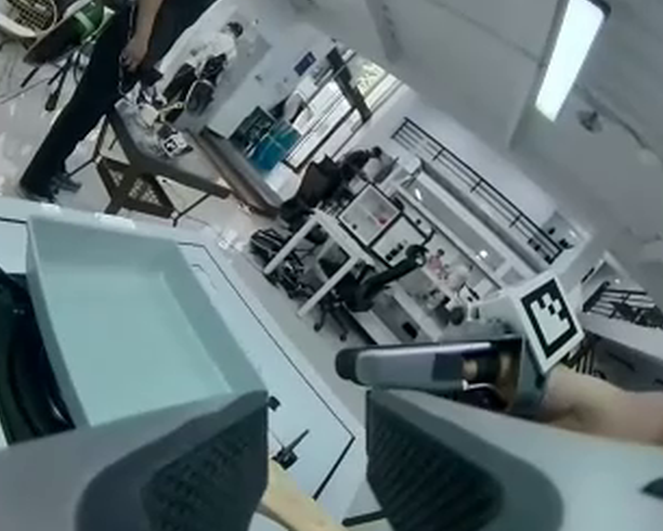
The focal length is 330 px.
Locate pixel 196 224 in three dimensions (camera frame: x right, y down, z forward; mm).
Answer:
(-1068, -317, 2434)

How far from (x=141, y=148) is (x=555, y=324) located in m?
1.363

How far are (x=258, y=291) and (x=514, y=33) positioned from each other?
2773 mm

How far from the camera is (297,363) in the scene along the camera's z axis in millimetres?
618

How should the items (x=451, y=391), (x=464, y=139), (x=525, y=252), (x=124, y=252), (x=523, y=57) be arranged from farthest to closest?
(x=464, y=139) > (x=525, y=252) > (x=523, y=57) > (x=124, y=252) > (x=451, y=391)

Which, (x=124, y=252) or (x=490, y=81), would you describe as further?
(x=490, y=81)

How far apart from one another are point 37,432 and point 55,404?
2.3 centimetres

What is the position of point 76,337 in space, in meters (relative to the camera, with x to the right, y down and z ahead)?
(-0.186, 0.056, 0.201)

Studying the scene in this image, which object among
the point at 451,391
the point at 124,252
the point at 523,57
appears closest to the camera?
the point at 451,391

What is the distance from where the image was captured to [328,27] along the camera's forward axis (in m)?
3.549

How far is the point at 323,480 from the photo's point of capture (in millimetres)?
426

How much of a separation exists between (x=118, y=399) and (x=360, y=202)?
104.66 inches

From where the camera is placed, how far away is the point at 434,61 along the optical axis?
10.468 feet

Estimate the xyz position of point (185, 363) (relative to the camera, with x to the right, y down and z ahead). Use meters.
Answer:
(-0.127, 0.087, 0.267)

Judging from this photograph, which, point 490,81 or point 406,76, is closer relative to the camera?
point 490,81

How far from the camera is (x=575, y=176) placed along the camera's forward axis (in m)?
2.925

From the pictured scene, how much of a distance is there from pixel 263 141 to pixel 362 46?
1792mm

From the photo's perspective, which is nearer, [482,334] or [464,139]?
[482,334]

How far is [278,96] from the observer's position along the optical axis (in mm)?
4127

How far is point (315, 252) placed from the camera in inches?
124.99

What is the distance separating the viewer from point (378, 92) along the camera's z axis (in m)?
3.831

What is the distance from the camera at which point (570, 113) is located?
7.238 ft

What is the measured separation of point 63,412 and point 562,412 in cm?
36.8
